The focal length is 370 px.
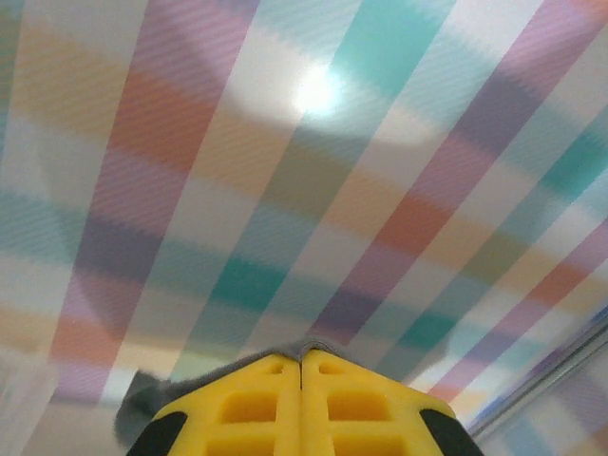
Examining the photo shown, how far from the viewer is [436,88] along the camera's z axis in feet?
1.370

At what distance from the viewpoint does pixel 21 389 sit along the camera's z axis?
1.617 feet

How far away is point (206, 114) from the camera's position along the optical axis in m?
0.389

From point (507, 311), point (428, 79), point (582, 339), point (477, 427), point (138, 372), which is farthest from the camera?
point (477, 427)

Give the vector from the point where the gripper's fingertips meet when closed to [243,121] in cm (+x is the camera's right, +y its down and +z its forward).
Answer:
(-6.0, -15.1, 30.7)

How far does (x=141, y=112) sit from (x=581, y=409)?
0.980m

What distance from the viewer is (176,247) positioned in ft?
1.556

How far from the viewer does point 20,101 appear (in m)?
0.351

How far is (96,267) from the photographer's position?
0.469 meters

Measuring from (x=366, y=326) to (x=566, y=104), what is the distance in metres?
0.423

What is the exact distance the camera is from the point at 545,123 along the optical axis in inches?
18.46

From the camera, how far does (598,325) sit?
29.79 inches

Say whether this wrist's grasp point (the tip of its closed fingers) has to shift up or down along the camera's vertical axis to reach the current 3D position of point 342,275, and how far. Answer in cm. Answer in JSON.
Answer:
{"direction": "down", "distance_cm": 3.4}

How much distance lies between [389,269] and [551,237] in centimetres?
27.3

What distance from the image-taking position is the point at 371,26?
0.369 meters

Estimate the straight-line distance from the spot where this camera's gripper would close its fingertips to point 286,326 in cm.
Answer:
51.4

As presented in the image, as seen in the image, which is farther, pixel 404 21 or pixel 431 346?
pixel 431 346

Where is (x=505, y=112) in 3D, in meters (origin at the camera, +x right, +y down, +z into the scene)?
(0.252, -0.142, 0.450)

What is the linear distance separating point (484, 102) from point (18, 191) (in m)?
0.534

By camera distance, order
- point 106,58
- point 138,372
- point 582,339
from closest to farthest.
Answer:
point 106,58 < point 138,372 < point 582,339

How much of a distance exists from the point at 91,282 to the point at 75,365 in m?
0.169

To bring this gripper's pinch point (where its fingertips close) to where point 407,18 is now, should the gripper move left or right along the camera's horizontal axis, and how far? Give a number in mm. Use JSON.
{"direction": "right", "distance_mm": 108}

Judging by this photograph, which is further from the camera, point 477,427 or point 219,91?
point 477,427

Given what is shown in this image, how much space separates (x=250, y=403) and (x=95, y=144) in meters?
0.393

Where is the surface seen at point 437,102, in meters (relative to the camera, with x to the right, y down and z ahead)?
(0.160, -0.146, 0.427)

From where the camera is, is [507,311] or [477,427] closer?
[507,311]

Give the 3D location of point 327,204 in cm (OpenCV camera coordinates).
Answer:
(3.7, -3.2, 47.9)
